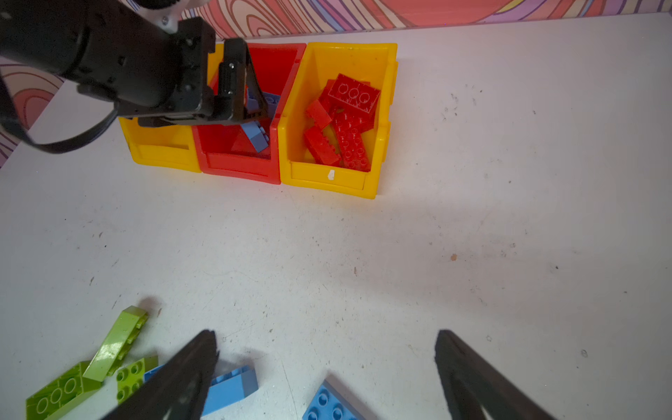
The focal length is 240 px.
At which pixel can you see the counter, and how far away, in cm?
column 327, row 254, 29 centimeters
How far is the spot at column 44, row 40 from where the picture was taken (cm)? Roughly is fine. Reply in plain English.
The spot at column 44, row 40 is at a depth of 12 centimeters.
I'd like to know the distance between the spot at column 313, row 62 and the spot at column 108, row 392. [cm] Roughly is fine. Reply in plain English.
The spot at column 108, row 392 lies at a distance from the spot at column 313, row 62 of about 45 centimeters.
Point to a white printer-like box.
I don't see any white printer-like box in this image.
